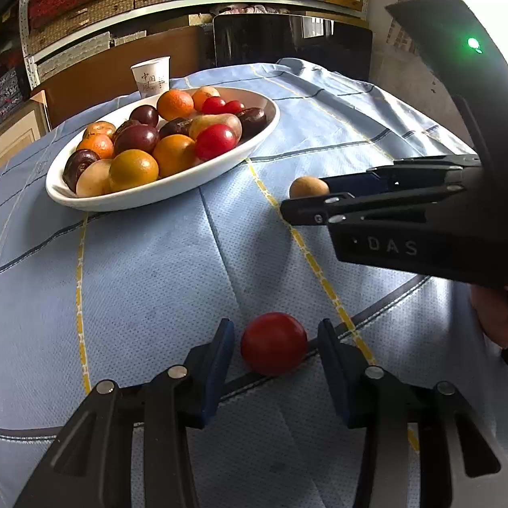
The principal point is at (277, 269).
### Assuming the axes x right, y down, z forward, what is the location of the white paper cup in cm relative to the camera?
(-20.8, -32.5, 28.6)

